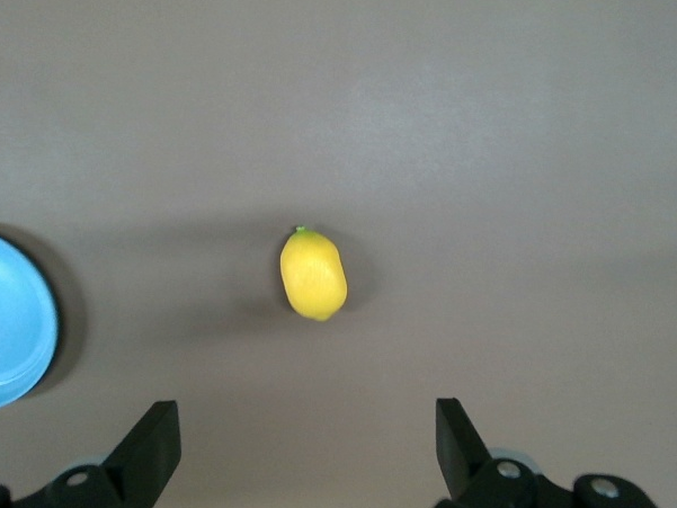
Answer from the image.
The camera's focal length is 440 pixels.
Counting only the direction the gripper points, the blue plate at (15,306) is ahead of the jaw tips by 29.5 centimeters.
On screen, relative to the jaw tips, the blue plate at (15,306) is higher.
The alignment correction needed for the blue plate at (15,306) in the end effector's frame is 32.8 centimeters to the left and 3.9 centimeters down.
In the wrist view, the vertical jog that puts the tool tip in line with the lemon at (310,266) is 1.2 centimeters up.
